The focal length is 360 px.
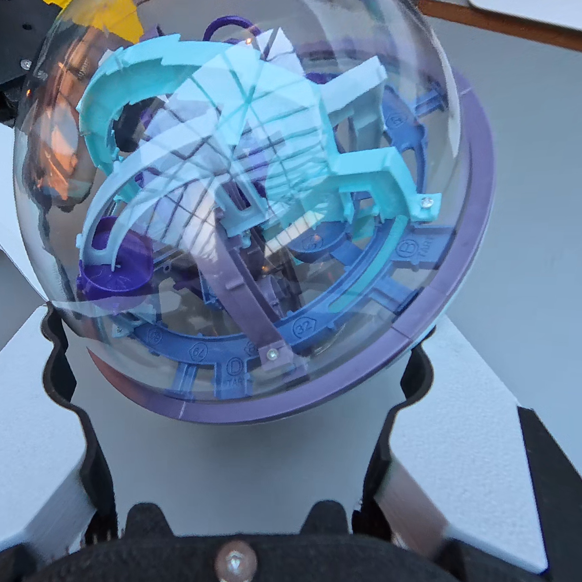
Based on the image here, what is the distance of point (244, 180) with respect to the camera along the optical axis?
9.2cm

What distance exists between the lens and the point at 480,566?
55 millimetres

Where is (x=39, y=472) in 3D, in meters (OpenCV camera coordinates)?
(-0.047, 0.034, 0.058)

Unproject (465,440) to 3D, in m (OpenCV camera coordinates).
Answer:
(0.034, 0.031, 0.076)

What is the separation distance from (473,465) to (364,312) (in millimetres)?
43

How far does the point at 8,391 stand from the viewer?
0.242 feet

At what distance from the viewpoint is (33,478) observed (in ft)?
0.19

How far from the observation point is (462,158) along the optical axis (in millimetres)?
113

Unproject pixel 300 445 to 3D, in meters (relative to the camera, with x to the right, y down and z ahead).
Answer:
(0.003, 0.081, 0.182)

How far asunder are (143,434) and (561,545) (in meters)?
0.20

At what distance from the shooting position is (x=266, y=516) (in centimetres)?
16.7

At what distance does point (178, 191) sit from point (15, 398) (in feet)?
0.21

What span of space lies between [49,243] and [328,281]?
0.09 metres

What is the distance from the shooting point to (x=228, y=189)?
0.301ft

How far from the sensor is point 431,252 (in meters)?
0.10

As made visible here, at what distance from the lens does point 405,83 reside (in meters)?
0.11
